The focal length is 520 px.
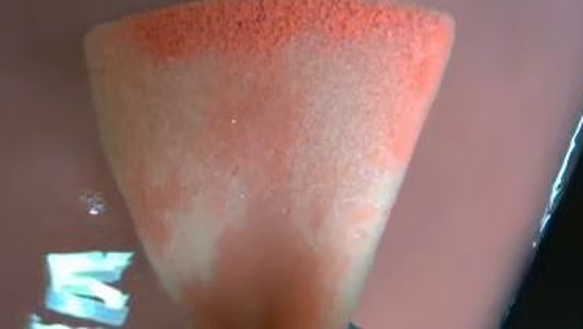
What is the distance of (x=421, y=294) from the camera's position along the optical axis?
15.8 cm

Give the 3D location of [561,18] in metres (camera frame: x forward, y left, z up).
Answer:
(0.140, -0.073, 0.040)

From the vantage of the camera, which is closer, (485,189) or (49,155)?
(49,155)

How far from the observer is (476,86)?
0.14 m

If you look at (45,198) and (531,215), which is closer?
(45,198)

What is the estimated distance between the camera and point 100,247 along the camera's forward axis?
13.6 centimetres

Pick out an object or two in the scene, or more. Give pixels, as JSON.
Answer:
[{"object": "reddish wet sponge", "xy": [275, 168]}]

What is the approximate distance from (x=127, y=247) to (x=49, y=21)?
59 mm

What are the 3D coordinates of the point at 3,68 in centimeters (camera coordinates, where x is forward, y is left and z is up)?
(12.0, 6.7, 2.2)

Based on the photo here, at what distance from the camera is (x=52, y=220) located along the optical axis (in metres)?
0.13

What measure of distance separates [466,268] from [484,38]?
0.224 feet

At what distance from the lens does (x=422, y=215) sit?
0.492 feet

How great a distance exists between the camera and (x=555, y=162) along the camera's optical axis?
152 mm

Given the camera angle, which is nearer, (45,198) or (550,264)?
(45,198)

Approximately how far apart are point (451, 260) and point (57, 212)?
11.3cm

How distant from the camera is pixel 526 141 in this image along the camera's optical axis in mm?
149

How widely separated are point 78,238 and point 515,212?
0.413 feet

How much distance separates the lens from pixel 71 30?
12.0 cm
